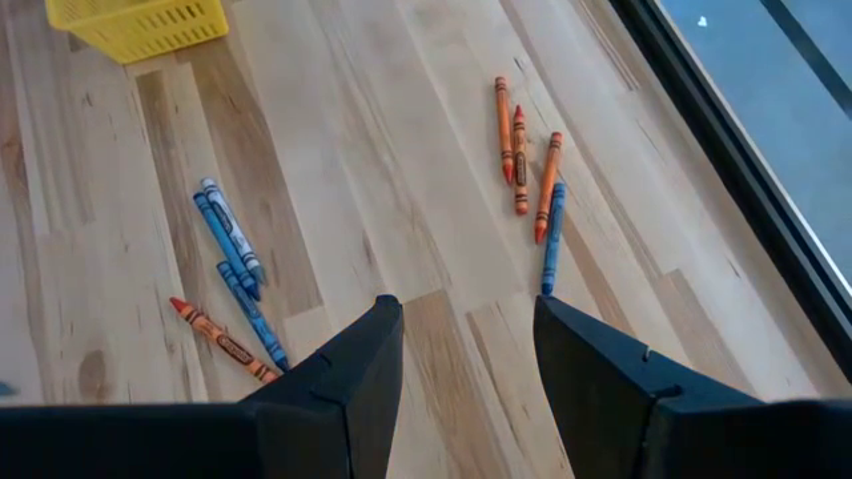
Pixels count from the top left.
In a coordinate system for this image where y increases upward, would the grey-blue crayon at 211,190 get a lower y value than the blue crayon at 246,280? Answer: no
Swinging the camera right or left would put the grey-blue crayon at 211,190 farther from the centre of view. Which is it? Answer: right
